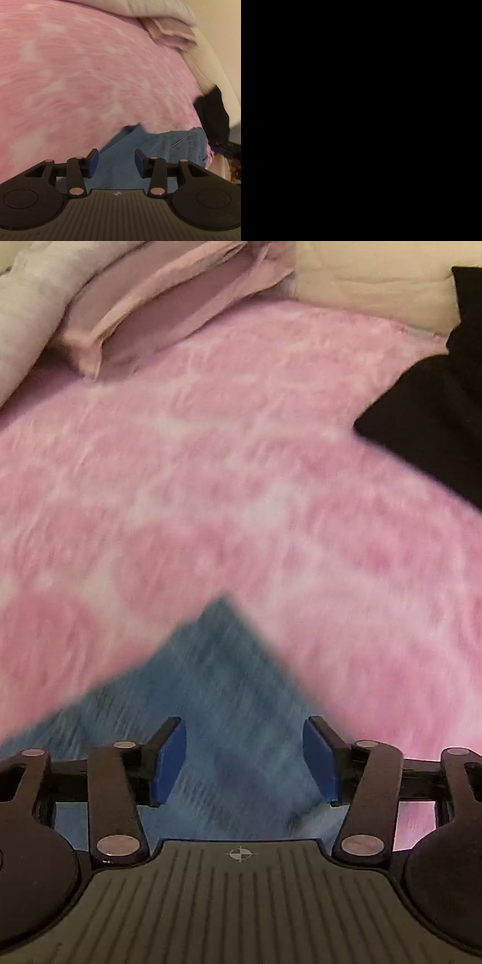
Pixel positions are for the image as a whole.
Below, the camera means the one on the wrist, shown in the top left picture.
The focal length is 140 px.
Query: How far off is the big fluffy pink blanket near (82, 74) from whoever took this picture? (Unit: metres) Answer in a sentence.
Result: The distance between the lens and the big fluffy pink blanket near (82, 74) is 0.29 meters.
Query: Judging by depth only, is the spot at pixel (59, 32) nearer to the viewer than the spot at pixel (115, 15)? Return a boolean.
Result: true
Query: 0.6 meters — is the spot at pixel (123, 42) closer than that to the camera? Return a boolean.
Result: true
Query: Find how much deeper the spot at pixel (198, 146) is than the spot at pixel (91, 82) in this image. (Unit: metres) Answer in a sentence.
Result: Measured from the camera, the spot at pixel (198, 146) sits behind the spot at pixel (91, 82) by 0.10 meters.
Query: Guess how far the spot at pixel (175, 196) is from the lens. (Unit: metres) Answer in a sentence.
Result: Along the camera's viewing axis, the spot at pixel (175, 196) is 0.05 meters out.
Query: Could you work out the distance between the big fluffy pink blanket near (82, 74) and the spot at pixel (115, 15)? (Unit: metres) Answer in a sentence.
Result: A string stretched from the big fluffy pink blanket near (82, 74) to the spot at pixel (115, 15) would measure 0.45 meters.
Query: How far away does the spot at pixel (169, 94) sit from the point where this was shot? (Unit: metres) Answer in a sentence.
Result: The depth of the spot at pixel (169, 94) is 0.52 meters.
